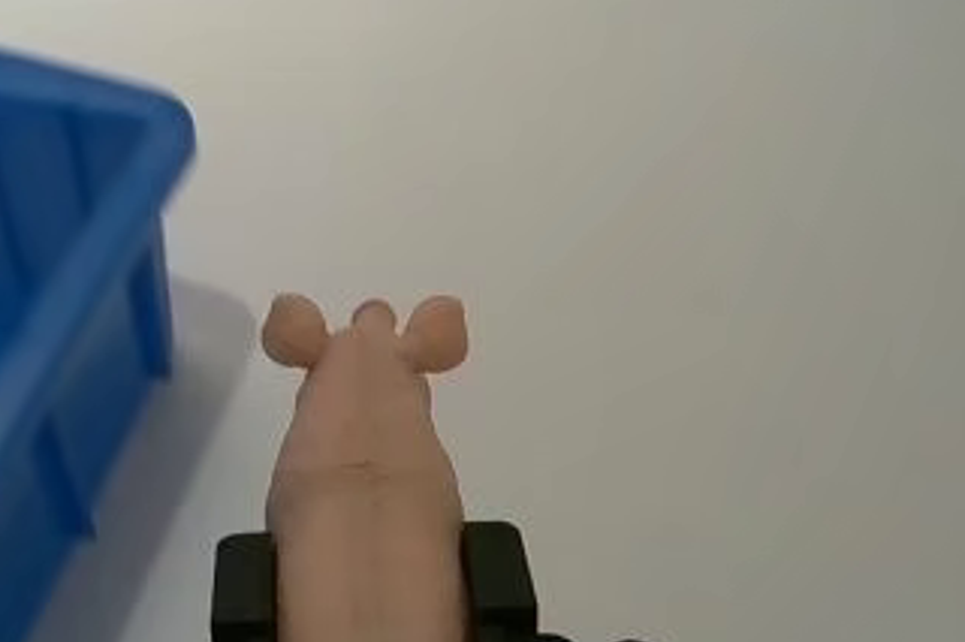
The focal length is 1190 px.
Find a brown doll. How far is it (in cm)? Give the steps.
Position in the image: (363, 504)
Edges: (278, 559), (456, 556)
Size in pixels = √((456 − 278)² + (559 − 556)²) = 178 px
True size ≈ 2.4 cm
Depth = focal length × true size / size in pixels = 1190 × 2.4 / 178 = 16.0 cm
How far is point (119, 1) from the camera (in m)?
0.418
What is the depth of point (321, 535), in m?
0.159
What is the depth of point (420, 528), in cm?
15.9
